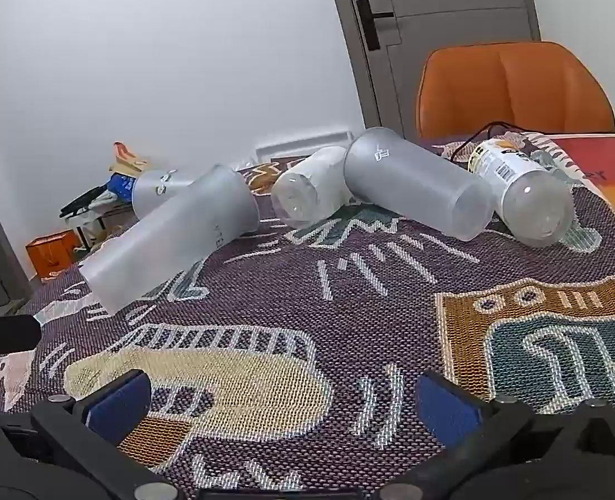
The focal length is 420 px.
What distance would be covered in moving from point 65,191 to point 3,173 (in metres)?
0.55

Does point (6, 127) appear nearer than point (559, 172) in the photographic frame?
No

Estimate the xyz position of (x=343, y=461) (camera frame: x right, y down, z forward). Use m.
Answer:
(0.019, 0.103, 0.186)

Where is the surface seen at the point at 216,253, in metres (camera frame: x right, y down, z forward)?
(-0.098, 0.003, 0.444)

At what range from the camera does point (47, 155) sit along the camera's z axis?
210.4 cm

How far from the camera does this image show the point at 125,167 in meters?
2.00

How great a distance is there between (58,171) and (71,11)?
37.64 inches

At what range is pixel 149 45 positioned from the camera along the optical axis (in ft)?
5.84

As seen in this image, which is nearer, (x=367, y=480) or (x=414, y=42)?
(x=367, y=480)

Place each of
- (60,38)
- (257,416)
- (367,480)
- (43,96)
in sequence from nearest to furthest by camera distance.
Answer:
(367,480) < (257,416) < (60,38) < (43,96)

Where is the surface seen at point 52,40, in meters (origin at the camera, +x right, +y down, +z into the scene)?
(-1.368, -1.189, 1.772)

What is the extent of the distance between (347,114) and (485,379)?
1767 millimetres

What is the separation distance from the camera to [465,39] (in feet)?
5.15

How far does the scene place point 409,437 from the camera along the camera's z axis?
189 mm

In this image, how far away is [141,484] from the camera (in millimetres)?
53

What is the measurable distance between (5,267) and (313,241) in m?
2.81

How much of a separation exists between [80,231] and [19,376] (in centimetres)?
214.5

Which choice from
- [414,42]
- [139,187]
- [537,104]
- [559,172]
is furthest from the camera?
[414,42]

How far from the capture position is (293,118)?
6.182 ft

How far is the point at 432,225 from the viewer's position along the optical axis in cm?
36.0

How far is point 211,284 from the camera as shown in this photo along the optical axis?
38.4 cm

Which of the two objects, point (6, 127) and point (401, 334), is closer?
point (401, 334)

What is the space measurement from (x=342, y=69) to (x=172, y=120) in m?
0.87
